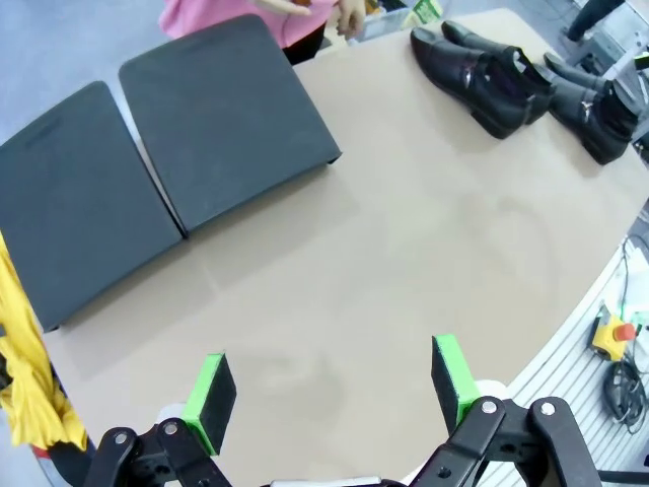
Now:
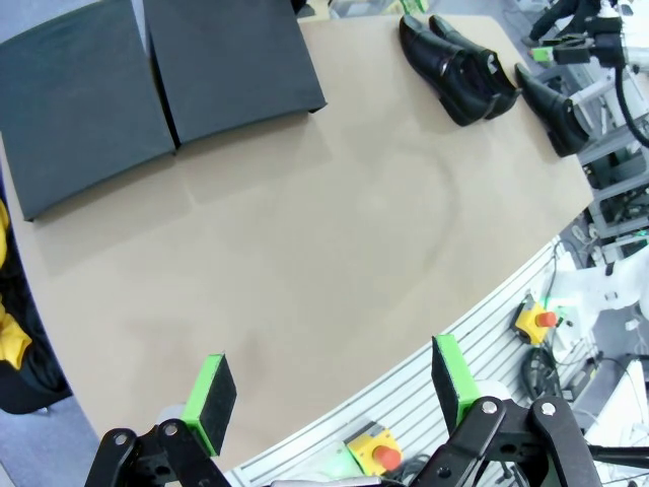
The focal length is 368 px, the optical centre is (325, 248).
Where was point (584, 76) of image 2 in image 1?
[615, 47]
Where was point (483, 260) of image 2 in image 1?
[548, 287]
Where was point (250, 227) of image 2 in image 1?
[283, 304]
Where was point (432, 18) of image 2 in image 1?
[444, 25]
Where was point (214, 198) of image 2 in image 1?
[239, 278]
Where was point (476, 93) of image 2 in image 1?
[508, 100]
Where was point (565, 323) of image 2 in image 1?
[644, 329]
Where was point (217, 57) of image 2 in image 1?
[211, 126]
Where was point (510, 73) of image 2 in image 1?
[541, 66]
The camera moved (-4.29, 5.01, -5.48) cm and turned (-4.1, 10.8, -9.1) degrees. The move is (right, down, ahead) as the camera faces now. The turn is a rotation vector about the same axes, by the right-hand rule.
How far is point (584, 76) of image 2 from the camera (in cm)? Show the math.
Match in image 1: (615, 47)
Lens distortion: too large to triangulate
Estimated depth ≈ 156.6 cm
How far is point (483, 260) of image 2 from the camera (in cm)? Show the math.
Match in image 1: (548, 287)
Lens distortion: too large to triangulate
Estimated depth ≈ 62.5 cm
